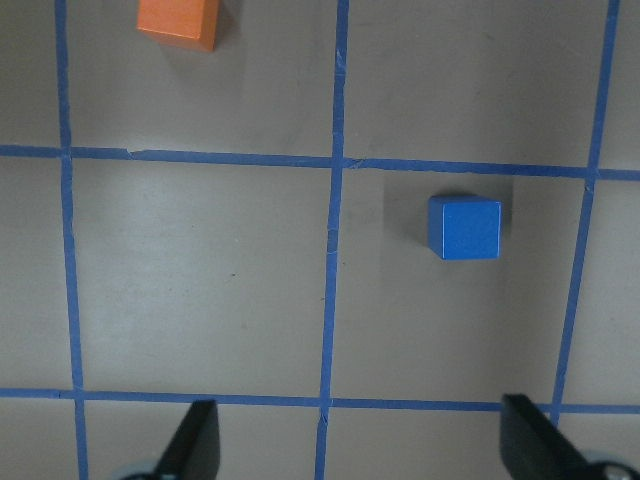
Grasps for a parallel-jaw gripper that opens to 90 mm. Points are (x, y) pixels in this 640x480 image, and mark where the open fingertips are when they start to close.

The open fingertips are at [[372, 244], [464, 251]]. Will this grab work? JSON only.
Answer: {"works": false, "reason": "finger_hits_object"}

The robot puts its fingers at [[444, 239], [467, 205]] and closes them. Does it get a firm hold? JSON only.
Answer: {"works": false, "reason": "too_narrow"}

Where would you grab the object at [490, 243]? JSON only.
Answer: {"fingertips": [[420, 226], [501, 223]]}

